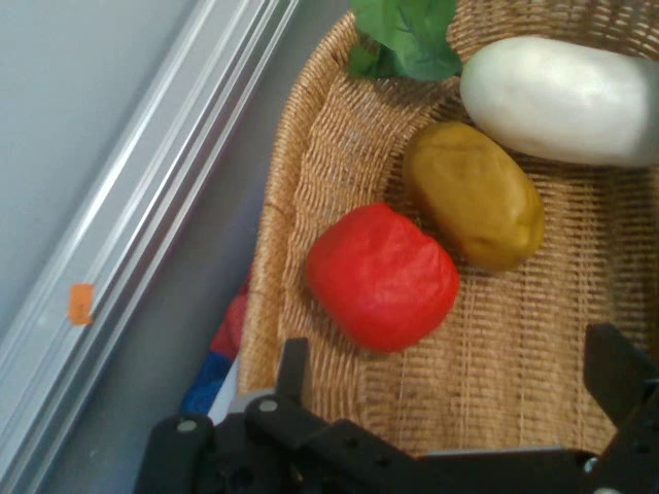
**Question:** In the actual world, the potato seen at [474, 195] is how far from the white radish seen at [561, 100]? [centimetres] Just the number.
**Answer:** 6.5

**Question:** Find the distance between the spot at pixel [550, 251] and the spot at pixel [91, 362]. [centimetres] Just the number.
**Answer:** 32.2

**Question:** The red pepper seen at [381, 276] — depth? [centimetres] Just the number.
**Answer:** 29.5

**Question:** Find the distance between the white radish seen at [561, 100] and the camera. [centimetres] Just the number.
**Answer:** 31.2

**Question:** Tell me which of the spot at pixel [65, 270] and the potato seen at [474, 195] sits nearer to the lens.
**Answer:** potato seen at [474, 195]

